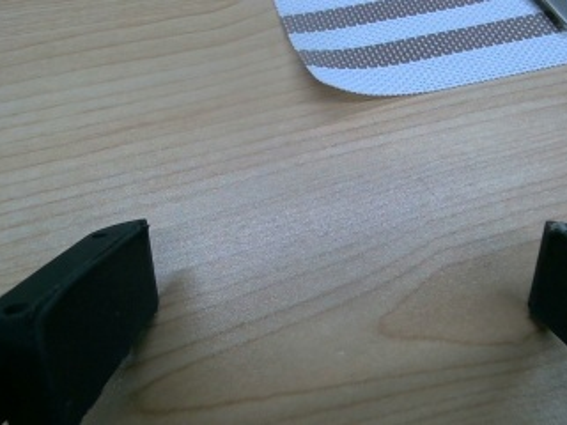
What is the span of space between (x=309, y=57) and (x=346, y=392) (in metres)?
0.102

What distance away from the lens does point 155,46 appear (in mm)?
140

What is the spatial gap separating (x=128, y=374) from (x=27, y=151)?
7.7 centimetres

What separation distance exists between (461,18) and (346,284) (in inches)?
4.39

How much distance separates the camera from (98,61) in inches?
5.43

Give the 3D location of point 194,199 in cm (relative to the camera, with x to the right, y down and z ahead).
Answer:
(-2.6, -0.4, 11.2)

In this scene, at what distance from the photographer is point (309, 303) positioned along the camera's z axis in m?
0.097

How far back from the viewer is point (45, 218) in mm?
112

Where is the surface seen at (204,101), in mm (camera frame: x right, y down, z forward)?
(-26, -36, 128)

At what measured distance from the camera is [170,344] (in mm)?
95

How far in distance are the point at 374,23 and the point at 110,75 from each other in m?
0.096

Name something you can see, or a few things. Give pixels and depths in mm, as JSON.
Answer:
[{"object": "bare wooden table", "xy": [280, 222], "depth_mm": 108}]

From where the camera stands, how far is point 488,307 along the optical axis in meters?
0.094

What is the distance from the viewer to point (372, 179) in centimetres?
11.2

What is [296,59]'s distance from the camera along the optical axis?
0.134 metres

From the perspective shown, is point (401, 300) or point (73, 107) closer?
point (401, 300)

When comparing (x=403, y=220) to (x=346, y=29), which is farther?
(x=346, y=29)
